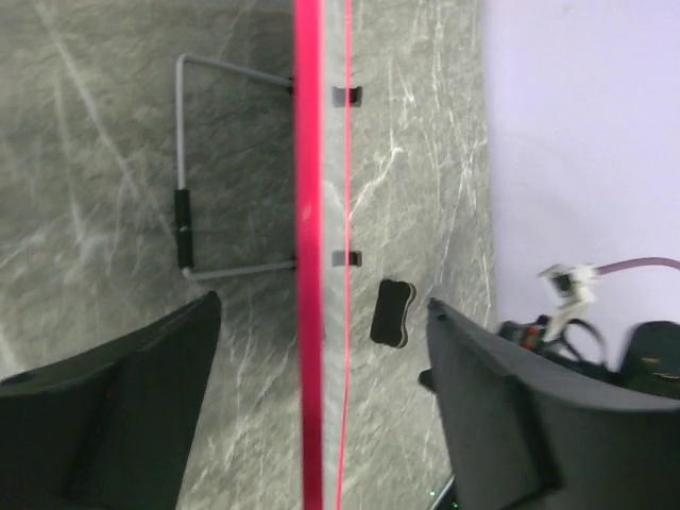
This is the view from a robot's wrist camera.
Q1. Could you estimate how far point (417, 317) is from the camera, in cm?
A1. 53.0 centimeters.

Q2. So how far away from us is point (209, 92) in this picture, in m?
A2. 0.294 meters.

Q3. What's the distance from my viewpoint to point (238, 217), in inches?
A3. 12.6 inches.

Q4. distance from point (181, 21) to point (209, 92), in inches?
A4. 1.8 inches.

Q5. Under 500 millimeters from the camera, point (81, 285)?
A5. Yes.

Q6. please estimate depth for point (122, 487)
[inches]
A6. 3.3 inches.

